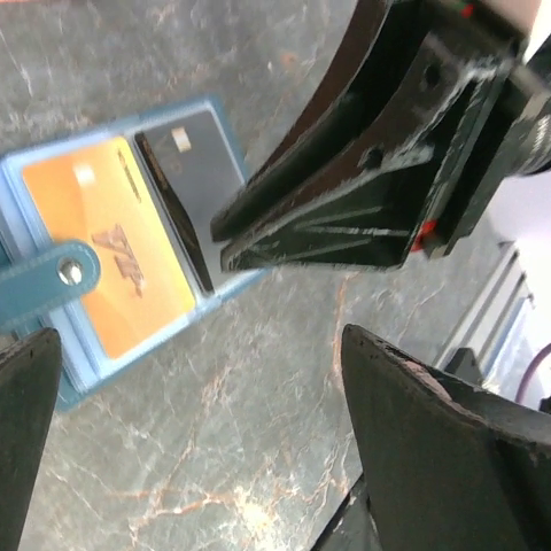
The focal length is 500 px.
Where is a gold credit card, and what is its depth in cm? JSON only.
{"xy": [87, 186], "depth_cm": 20.7}
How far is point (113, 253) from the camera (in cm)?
21.2
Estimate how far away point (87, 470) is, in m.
0.207
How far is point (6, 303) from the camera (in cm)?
17.6
